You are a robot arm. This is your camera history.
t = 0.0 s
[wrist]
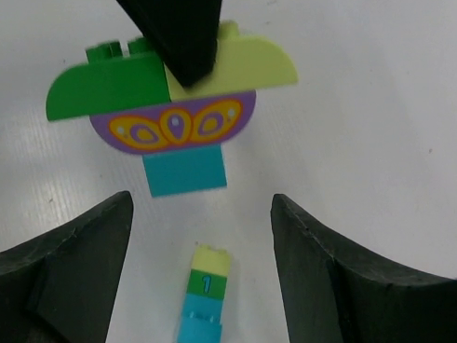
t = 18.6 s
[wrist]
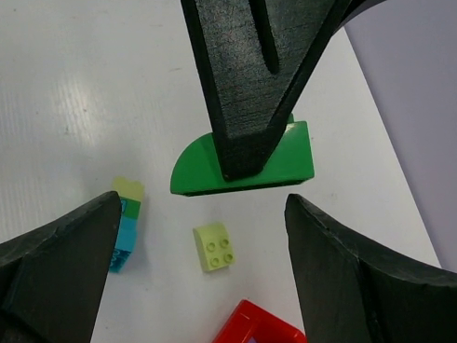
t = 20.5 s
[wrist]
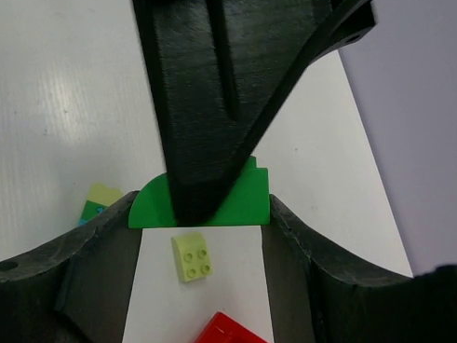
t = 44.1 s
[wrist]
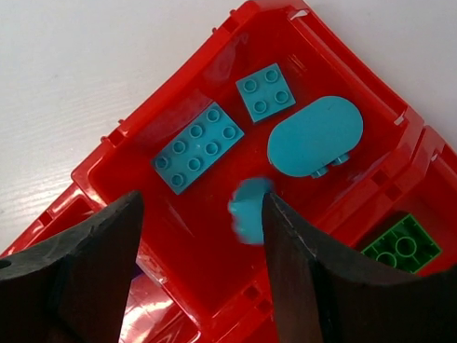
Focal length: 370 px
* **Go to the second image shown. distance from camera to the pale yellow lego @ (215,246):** 15.0 inches
